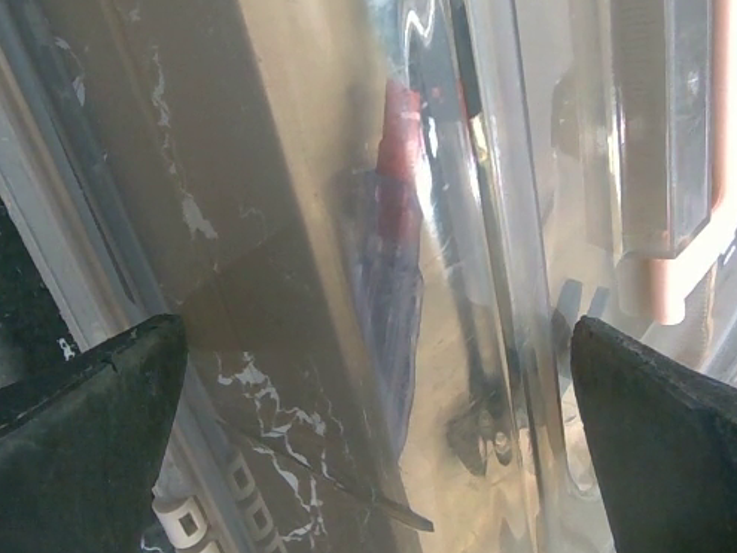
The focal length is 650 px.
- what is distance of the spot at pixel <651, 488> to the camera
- 103 millimetres
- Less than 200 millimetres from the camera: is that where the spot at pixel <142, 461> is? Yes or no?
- Yes
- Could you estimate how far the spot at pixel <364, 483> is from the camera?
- 126 millimetres
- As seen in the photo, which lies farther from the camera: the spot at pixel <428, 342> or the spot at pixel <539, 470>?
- The spot at pixel <539, 470>
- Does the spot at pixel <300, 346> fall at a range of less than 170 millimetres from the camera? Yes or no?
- Yes
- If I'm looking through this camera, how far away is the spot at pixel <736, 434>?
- 80 millimetres
